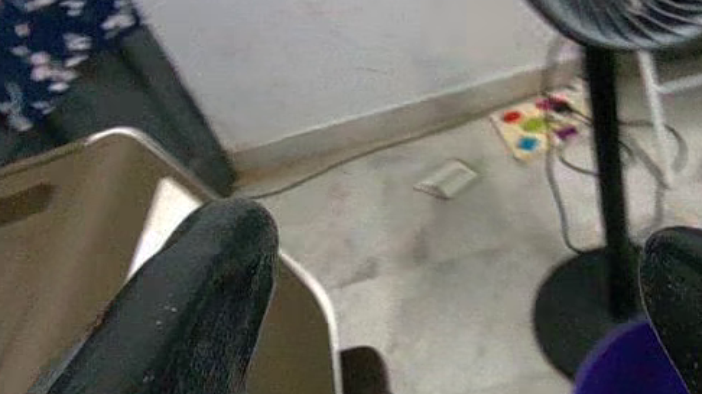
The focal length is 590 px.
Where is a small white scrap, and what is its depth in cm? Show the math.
Pixel: (454, 178)
Endpoints: (430, 194), (468, 166)
Apparent size = √((468 - 430)² + (194 - 166)²) = 47 px
Real size ≈ 10.8 cm
Distance = focal length × real size / apparent size = 590 × 10.8 / 47 = 135.6 cm
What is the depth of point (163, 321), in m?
0.063
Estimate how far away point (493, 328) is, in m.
0.999
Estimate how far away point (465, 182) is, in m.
1.272
